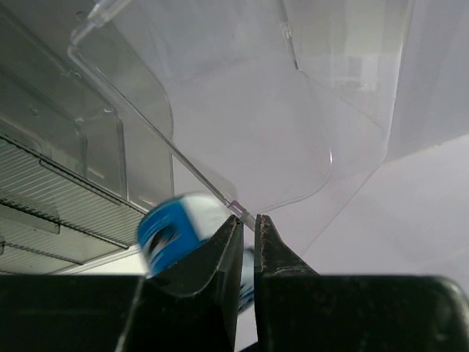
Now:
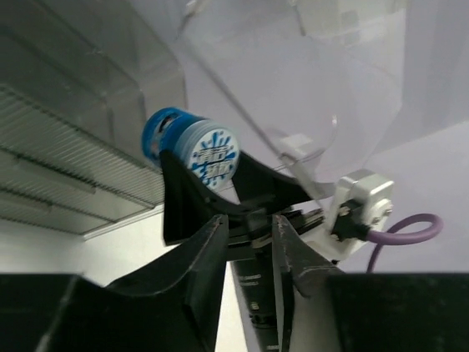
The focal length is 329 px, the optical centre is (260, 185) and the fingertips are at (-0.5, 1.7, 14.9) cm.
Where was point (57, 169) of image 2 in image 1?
[13, 206]
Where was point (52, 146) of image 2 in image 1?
[10, 178]
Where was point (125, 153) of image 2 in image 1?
[99, 188]
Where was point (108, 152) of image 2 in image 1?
[79, 186]
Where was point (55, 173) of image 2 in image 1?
[11, 210]
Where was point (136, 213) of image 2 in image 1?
[107, 254]
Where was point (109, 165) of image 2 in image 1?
[79, 201]
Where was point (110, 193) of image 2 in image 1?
[78, 233]
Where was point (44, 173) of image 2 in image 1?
[0, 210]
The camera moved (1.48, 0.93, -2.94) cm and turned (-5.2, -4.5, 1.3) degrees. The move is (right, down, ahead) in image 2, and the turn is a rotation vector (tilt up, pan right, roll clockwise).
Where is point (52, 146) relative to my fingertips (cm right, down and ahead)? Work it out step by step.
In image 1: (10, 178)
Lens distortion: small
With the camera's turn undone = (10, 178) rotated by (5.2, 4.5, -1.3) degrees = (47, 154)
Disparity in y = 154 − 146 = 8 px, too small to triangulate
Depth ≈ 23.0 cm
Right of the camera ≈ -14.8 cm
Down from the camera ≈ -2.7 cm
From the fingertips = (right, down, depth) − fingertips = (-14.8, -2.7, 23.0) − (-0.5, 1.7, 14.9) = (-14.3, -4.4, 8.1) cm
If I closed now, would that point be between the fingertips? no
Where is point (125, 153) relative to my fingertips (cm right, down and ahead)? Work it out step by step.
In image 1: (99, 188)
Lens distortion: small
With the camera's turn undone = (99, 188) rotated by (5.2, 4.5, -1.3) degrees = (129, 162)
Disparity in y = 162 − 153 = 9 px, too small to triangulate
Depth ≈ 25.8 cm
Right of the camera = (x − centre x) × depth / focal length = (125 − 260) × 25.8 / 329 = -10.6 cm
Down from the camera = (y − centre y) × depth / focal length = (153 − 185) × 25.8 / 329 = -2.5 cm
From the fingertips = (right, down, depth) − fingertips = (-10.6, -2.5, 25.8) − (-0.5, 1.7, 14.9) = (-10.1, -4.2, 10.9) cm
If I closed now, would that point be between the fingertips? no
